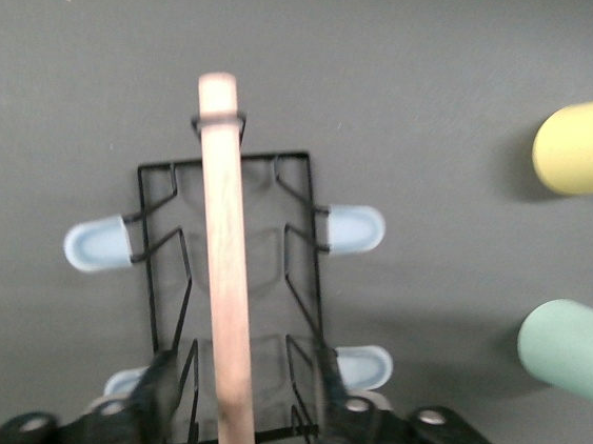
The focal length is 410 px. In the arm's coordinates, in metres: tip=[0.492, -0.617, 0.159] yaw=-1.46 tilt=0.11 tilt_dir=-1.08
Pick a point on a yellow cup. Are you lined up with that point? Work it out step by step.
Yellow cup: at (569, 147)
Where the gripper would land: (246, 388)
Error right in the image ≈ 0.250 m
Error up in the image ≈ 0.117 m
Image right, in the arm's axes = (cos(yaw), sin(yaw)) = (cos(-1.46), sin(-1.46)) = (0.111, -0.994)
Image up, in the arm's axes = (-sin(yaw), cos(yaw)) = (0.994, 0.111)
Move = error right * image right + error up * image up = 0.250 * (0.111, -0.994) + 0.117 * (0.994, 0.111) = (0.144, -0.236) m
Goal = tip + move = (0.492, -0.617) + (0.144, -0.236) = (0.636, -0.853) m
Distance to move = sqrt(0.144^2 + (-0.236)^2) = 0.276 m
Lined up (within 0.02 m)? 0.276 >= 0.02, so no
